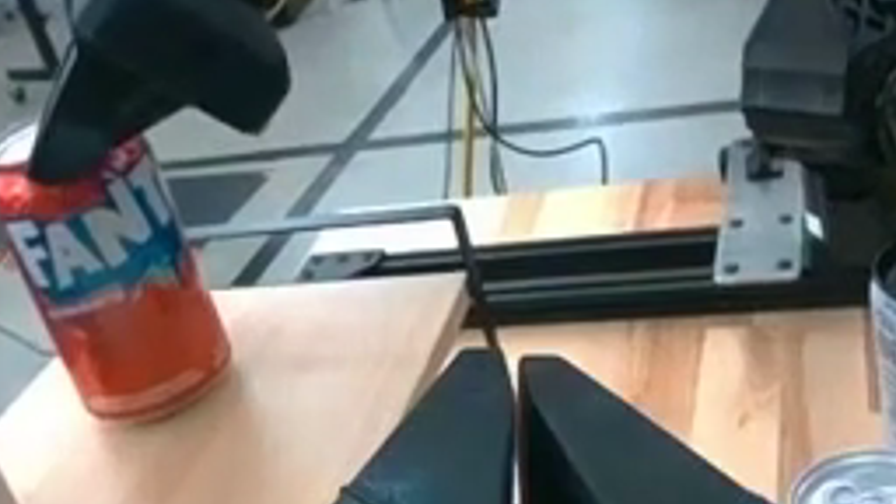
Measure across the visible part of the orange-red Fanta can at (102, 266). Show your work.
Real size ≈ 6.3 cm
Edge pixels: (32, 296), (184, 231)
Size in the image = √((184 − 32)² + (296 − 231)²) = 165 px
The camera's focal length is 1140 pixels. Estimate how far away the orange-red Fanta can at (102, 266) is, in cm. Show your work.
Depth = focal length × real size ÷ size in the image = 1140 × 6.3 ÷ 165 = 43.5 cm
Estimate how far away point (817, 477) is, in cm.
37.0
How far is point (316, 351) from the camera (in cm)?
47.9
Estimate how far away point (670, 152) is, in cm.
274.8
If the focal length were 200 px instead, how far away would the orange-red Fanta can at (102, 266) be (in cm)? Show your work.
Depth = focal length × real size ÷ size in the image = 200 × 6.3 ÷ 165 = 7.6 cm
